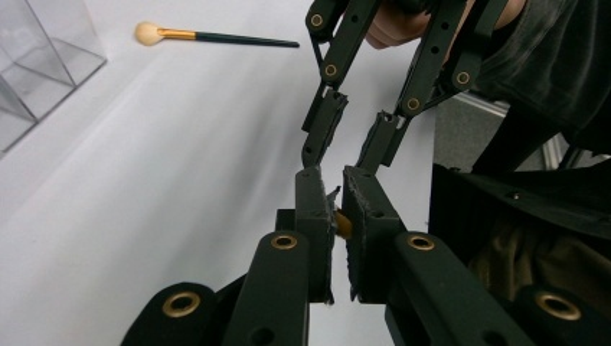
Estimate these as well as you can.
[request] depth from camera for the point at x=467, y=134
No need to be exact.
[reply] 130 cm
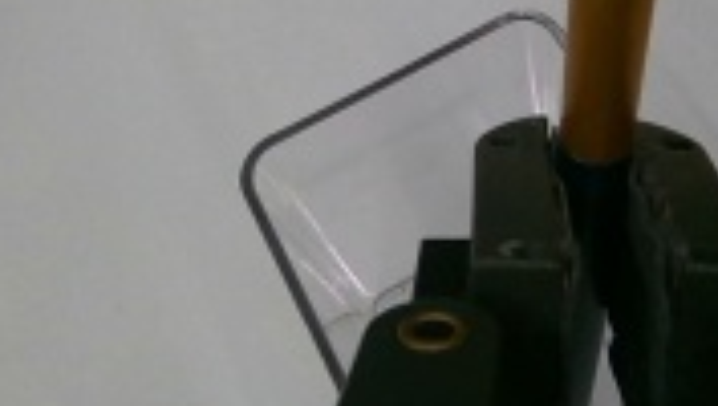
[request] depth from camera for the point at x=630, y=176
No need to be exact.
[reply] 9 cm
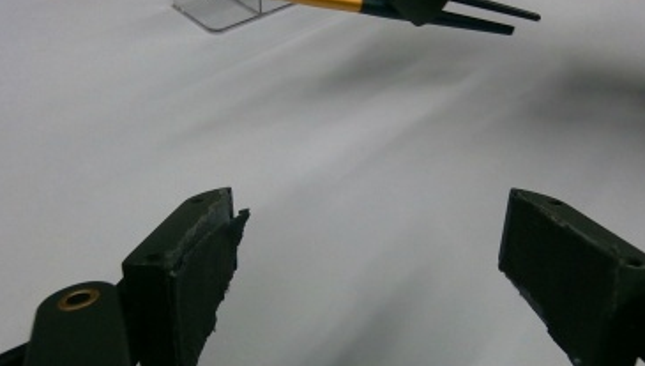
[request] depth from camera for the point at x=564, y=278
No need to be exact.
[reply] 8 cm
